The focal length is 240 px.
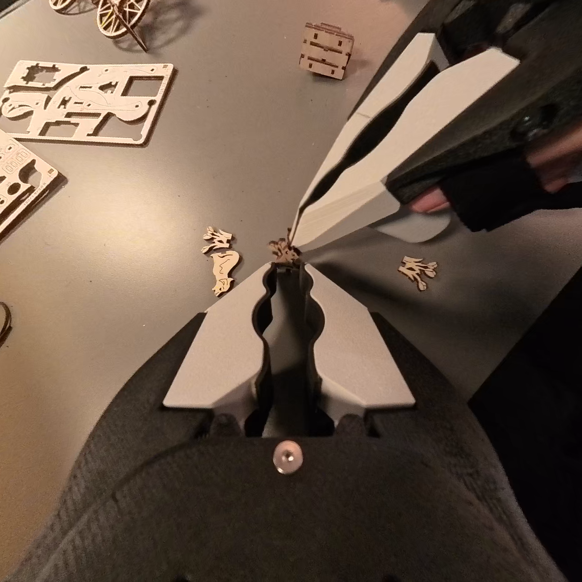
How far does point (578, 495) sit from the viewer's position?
161 mm

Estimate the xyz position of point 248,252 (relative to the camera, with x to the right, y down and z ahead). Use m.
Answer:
(-0.028, -0.025, 0.162)

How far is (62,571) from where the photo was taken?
0.123ft

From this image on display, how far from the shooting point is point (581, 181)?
0.291ft

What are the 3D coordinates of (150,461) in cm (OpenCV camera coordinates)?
(-3.0, 3.7, 5.3)

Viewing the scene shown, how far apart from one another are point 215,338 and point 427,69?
124mm

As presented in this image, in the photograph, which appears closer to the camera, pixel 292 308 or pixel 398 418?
pixel 398 418

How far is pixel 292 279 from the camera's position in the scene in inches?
6.05

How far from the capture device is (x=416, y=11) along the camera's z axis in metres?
0.212

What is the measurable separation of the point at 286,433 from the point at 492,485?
97 mm

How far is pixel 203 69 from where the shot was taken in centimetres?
21.9

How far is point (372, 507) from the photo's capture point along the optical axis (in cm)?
4.4

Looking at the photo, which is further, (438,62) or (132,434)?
(438,62)

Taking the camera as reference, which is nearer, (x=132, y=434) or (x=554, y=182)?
(x=132, y=434)

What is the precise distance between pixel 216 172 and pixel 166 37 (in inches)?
6.99

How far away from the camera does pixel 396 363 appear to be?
0.247 feet

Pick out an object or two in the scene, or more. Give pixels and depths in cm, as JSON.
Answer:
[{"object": "small wooden box", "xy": [326, 50], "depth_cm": 18.2}, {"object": "wheeled model", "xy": [119, 16], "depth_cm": 20.8}]

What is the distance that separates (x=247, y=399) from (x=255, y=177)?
0.160m
